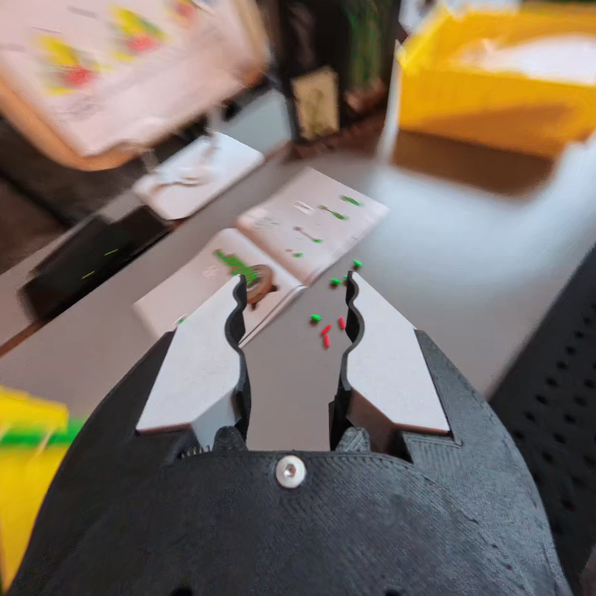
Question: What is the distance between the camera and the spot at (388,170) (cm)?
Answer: about 43.8 cm

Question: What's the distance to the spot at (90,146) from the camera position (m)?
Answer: about 0.310 m

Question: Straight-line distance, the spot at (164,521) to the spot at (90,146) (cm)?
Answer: about 42.1 cm

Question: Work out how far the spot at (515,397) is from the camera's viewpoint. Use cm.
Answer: about 24.3 cm

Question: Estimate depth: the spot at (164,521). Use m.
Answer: about 0.044 m

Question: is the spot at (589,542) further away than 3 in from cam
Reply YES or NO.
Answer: YES

